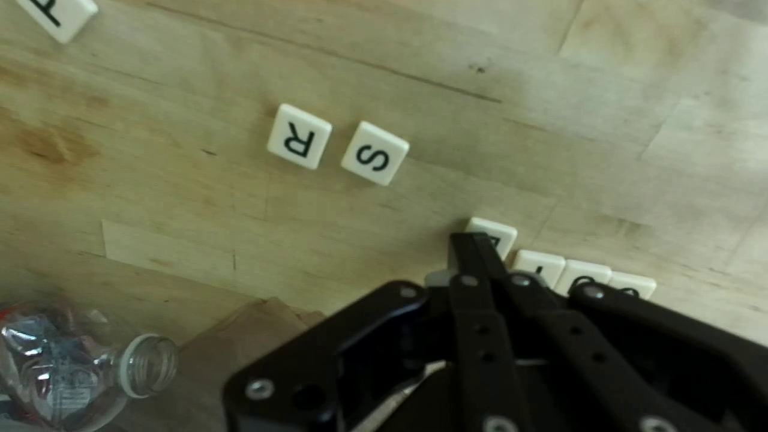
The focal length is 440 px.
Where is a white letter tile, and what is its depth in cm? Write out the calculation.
Location: (500, 231)
Edge pixels: (467, 220), (512, 245)
Span in the image = √((512 - 467)² + (245 - 220)²) = 51 px
True span ≈ 2.1 cm
Depth = focal length × true span / span in the image = 440 × 2.1 / 51 = 18.1 cm
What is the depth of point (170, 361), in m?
0.214
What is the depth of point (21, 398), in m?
0.191
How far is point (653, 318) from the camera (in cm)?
10.8
